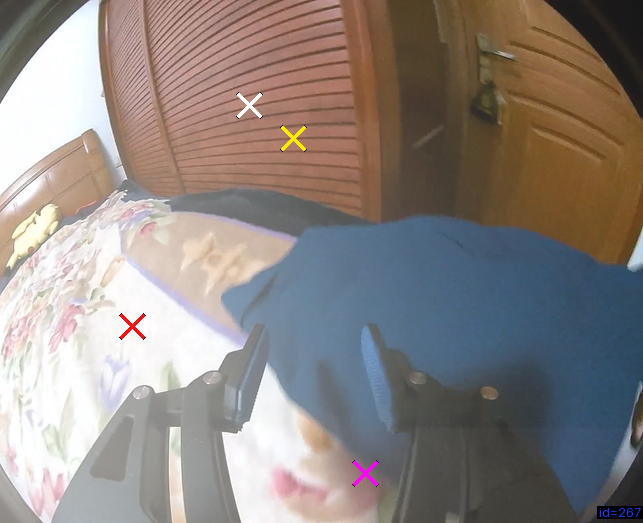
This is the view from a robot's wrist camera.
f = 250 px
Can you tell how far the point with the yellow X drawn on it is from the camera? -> 39.8 cm.
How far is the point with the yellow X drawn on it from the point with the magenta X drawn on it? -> 47.4 cm.
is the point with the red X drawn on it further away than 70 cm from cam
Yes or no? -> No.
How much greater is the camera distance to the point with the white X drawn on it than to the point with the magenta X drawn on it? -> 24.8 cm.
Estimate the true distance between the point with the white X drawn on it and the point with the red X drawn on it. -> 43.6 cm.
